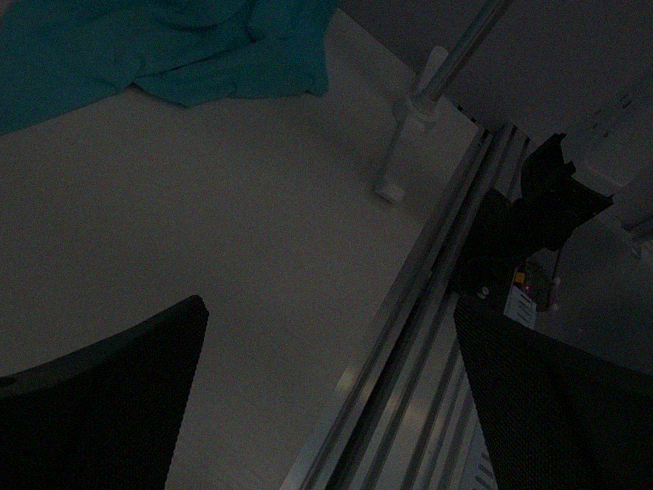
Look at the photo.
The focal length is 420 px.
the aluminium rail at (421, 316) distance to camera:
418 mm.
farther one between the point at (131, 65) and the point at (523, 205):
The point at (523, 205).
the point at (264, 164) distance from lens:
423 mm.
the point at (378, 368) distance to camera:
369 mm.
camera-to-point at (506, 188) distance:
605 mm.
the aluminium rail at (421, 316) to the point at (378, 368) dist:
79 mm.
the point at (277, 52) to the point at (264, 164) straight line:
136 mm.
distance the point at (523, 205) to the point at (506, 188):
170 mm.
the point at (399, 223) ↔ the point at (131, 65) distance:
302 mm.
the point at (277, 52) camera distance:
463 mm.
